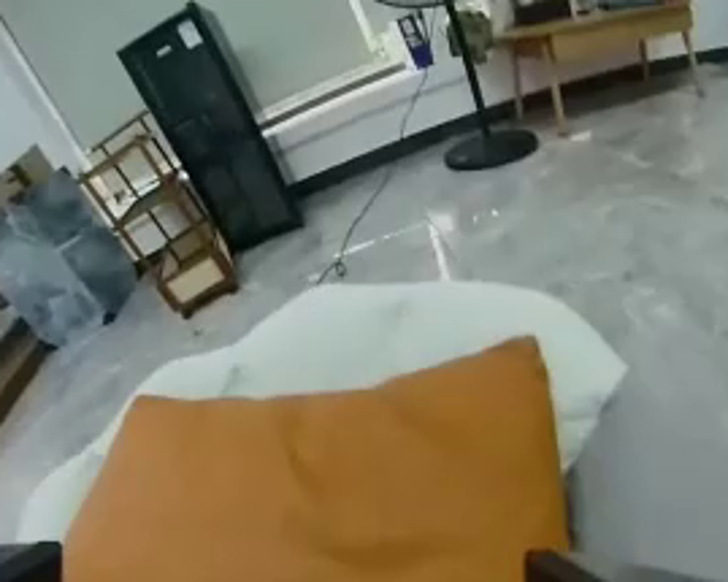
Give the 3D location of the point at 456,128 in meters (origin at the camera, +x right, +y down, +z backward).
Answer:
(0.512, -0.884, -2.243)

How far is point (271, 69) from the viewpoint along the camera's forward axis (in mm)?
2139

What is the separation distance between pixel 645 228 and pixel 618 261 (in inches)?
7.21

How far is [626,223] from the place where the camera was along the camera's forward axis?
1.118 m

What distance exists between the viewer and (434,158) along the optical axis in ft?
6.881

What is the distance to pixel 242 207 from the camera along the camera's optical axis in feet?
6.070

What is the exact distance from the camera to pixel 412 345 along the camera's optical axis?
18.89 inches

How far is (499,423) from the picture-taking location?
0.319m

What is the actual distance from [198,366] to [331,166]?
1873mm

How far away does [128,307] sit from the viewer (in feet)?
6.468

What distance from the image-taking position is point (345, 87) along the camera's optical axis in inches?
89.05

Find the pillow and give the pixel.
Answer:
(334, 567)

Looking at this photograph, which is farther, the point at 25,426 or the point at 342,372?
the point at 25,426

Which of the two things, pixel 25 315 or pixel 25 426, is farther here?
pixel 25 315

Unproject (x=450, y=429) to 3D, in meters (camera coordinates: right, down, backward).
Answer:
(0.073, 0.110, -0.324)

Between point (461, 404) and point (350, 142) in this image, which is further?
point (350, 142)

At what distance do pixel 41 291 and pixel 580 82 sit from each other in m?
3.160

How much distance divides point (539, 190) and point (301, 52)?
1.491 m
